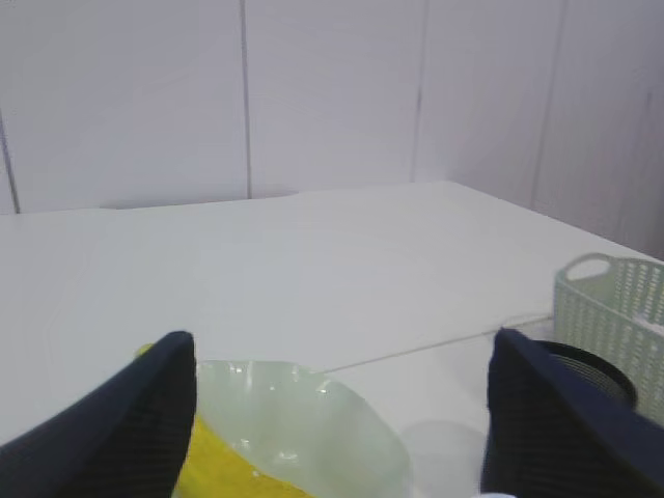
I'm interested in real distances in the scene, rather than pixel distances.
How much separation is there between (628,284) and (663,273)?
35 millimetres

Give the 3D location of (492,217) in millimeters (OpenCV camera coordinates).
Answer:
(305, -28, 975)

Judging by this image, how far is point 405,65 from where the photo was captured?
1077 millimetres

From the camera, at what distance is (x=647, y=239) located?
1693 mm

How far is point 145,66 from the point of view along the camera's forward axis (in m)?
0.87

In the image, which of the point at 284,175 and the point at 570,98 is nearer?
the point at 284,175

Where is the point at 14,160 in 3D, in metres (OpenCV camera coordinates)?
(-0.519, -0.117, 0.841)

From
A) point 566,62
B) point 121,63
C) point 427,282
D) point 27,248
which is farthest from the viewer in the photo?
point 566,62

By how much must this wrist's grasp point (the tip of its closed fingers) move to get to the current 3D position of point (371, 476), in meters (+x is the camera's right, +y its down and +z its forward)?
(0.025, 0.138, 0.236)

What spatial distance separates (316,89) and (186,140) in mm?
273

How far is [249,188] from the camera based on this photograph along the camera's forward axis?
3.359 ft

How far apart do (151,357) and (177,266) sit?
24.70 inches

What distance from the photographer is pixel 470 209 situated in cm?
102.2

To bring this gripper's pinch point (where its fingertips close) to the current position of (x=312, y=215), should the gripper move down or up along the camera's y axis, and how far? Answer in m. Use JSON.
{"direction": "up", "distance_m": 0.063}

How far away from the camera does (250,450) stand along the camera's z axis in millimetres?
382

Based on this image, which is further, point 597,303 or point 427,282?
point 427,282

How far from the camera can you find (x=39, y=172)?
0.86 meters

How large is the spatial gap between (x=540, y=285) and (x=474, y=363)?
234 mm

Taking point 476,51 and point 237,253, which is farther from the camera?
point 476,51

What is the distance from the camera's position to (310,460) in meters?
0.37

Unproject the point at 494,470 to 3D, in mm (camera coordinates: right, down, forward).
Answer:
(109, 160, 345)

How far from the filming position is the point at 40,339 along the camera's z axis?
52.1 centimetres

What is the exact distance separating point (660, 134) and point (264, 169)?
1231 mm

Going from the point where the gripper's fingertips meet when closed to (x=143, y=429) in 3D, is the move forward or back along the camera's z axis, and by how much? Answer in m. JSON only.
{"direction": "back", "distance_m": 0.029}

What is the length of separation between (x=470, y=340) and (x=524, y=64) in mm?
890

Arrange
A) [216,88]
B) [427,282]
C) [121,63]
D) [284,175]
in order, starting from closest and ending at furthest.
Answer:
1. [427,282]
2. [121,63]
3. [216,88]
4. [284,175]

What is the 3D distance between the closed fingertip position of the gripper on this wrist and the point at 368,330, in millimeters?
449
